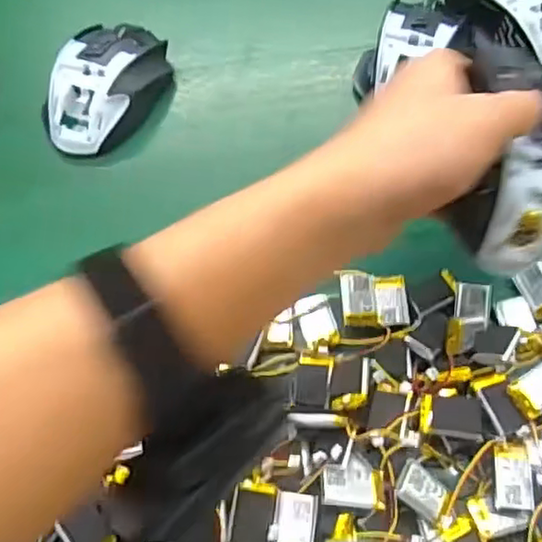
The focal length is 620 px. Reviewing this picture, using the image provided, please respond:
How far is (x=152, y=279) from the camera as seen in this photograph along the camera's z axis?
0.665 feet

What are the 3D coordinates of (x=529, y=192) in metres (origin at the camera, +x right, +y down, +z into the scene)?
(0.124, -0.038, 0.291)

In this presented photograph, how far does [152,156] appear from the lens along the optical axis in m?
0.469

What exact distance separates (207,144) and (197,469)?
29.3 cm

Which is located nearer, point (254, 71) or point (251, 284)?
point (251, 284)

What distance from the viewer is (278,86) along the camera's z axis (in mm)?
474

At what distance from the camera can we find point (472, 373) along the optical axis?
0.340 metres

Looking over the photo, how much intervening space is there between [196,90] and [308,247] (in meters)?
0.309

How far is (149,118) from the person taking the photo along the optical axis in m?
0.478

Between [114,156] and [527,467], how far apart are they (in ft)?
1.134

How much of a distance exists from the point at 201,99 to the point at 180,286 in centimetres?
31.2

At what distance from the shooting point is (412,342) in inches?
13.72

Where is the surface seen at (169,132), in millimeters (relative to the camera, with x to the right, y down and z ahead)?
(-75, -103, 473)

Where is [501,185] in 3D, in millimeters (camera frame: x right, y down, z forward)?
(108, -40, 285)

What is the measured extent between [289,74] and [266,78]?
0.059 ft

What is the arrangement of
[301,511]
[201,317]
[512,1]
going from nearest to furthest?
[201,317]
[301,511]
[512,1]

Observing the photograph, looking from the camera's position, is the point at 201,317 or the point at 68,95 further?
the point at 68,95

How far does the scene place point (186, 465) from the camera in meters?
0.222

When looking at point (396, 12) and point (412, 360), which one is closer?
point (412, 360)

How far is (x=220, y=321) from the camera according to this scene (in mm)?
211

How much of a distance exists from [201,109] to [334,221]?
11.51 inches

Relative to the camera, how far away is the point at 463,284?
0.362 meters

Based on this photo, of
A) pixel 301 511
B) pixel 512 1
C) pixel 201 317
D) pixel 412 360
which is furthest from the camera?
pixel 512 1
